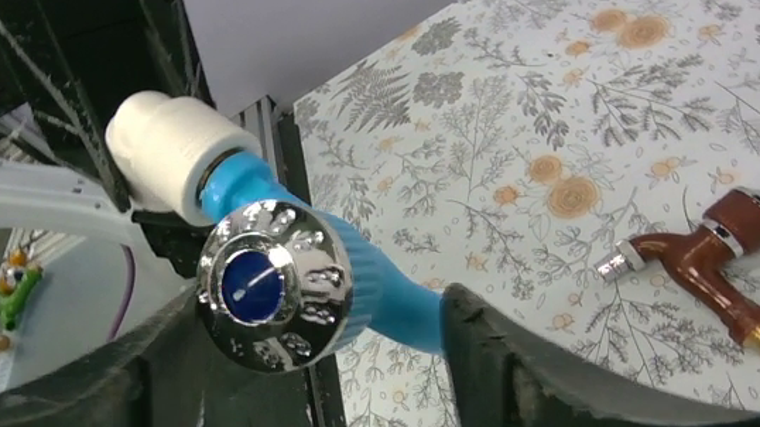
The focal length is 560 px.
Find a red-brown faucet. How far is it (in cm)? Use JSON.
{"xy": [740, 222], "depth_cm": 33.2}
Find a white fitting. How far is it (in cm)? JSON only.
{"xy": [163, 137], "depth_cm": 18.6}
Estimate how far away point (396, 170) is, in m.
0.57
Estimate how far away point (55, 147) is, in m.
0.26
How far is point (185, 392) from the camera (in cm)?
10.8
